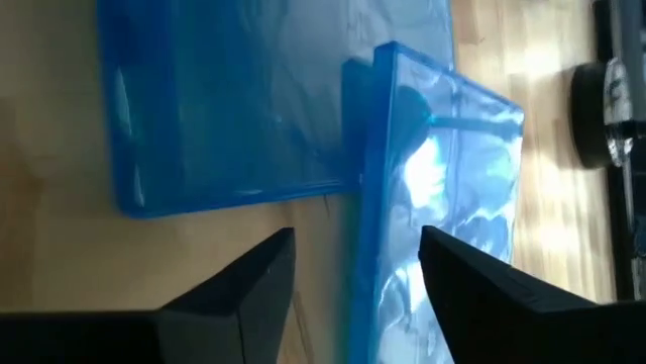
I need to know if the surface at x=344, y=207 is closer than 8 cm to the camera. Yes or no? No
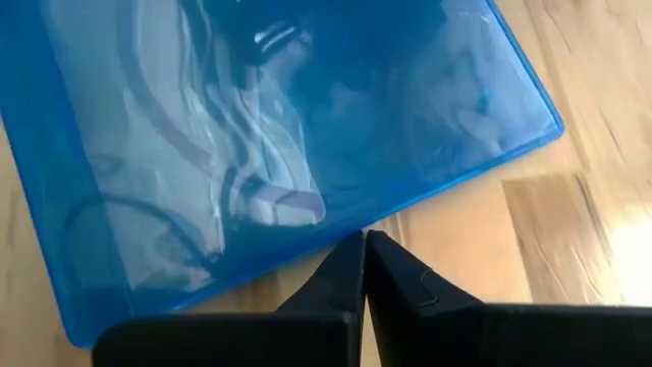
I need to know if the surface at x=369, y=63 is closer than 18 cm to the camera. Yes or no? Yes
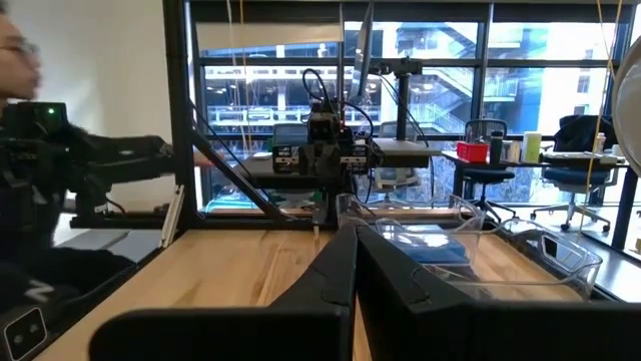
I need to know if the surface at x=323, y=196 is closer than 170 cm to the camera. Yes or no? Yes
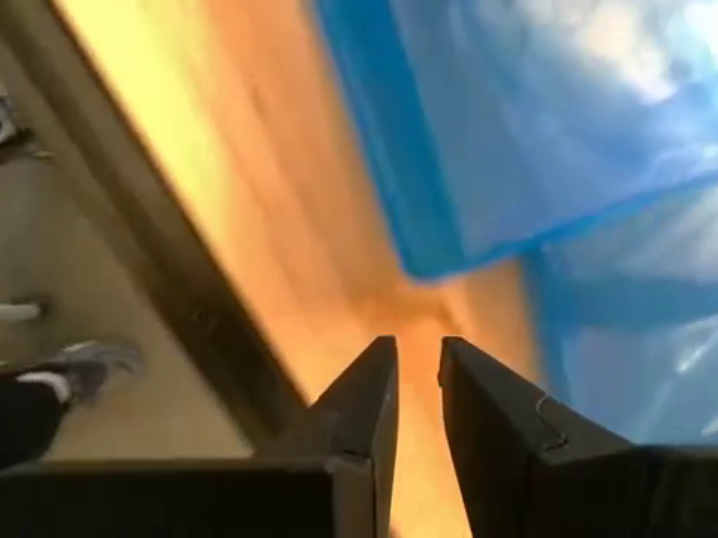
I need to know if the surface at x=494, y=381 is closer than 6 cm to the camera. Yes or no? No
